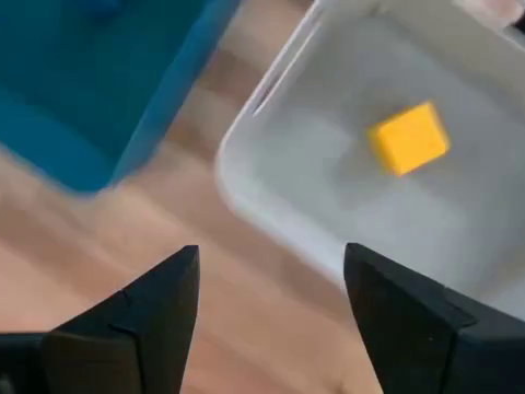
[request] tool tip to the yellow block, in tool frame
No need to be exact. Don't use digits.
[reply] right: eight centimetres, up: two centimetres, forward: ten centimetres
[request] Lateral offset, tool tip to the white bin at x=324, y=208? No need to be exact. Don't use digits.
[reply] right: five centimetres
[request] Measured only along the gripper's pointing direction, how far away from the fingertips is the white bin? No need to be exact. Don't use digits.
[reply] thirteen centimetres
